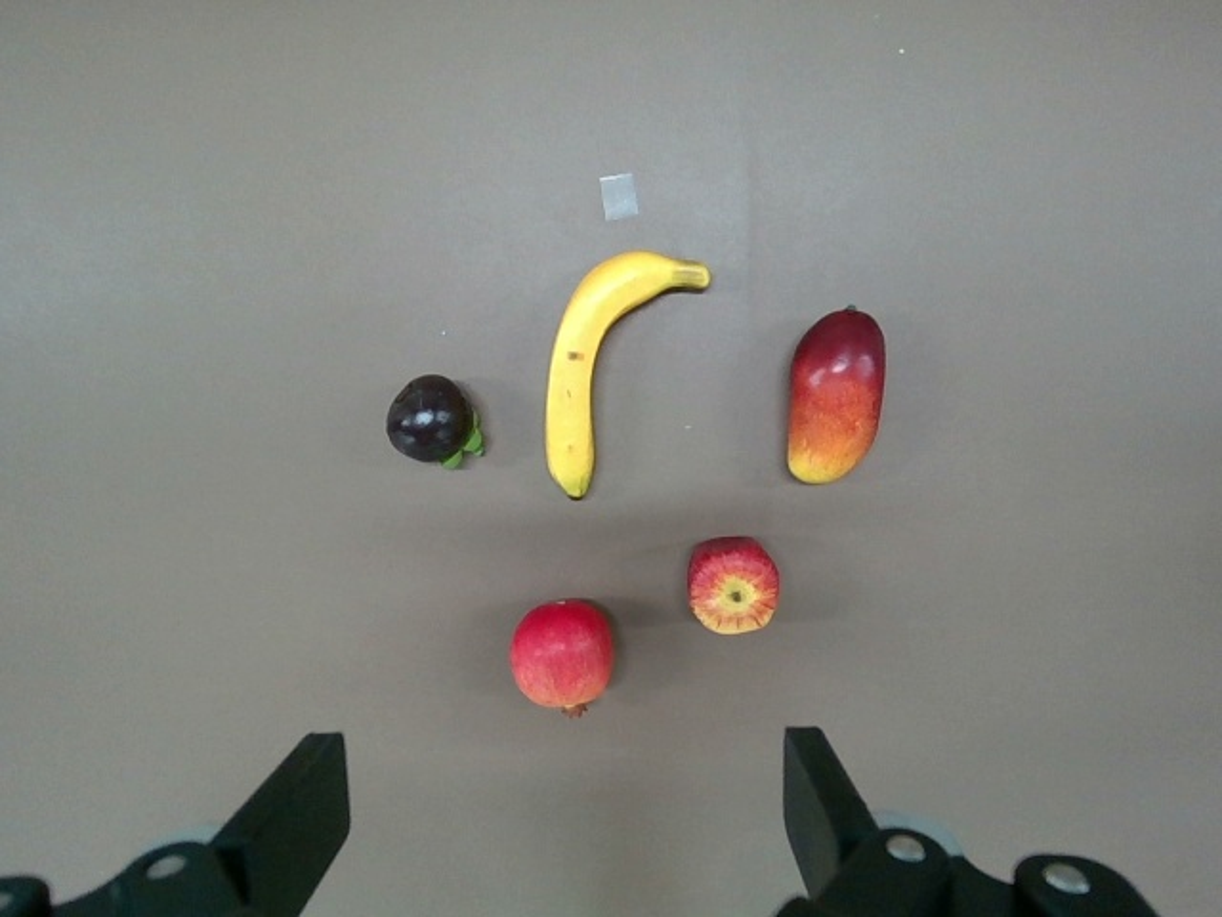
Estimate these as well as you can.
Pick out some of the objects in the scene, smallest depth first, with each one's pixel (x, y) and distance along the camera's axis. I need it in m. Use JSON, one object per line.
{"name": "red apple", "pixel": [837, 367], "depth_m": 0.483}
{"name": "yellow banana", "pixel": [625, 281], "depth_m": 0.504}
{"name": "red apple", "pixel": [732, 581], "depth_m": 0.511}
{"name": "red pomegranate", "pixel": [562, 652], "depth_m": 0.520}

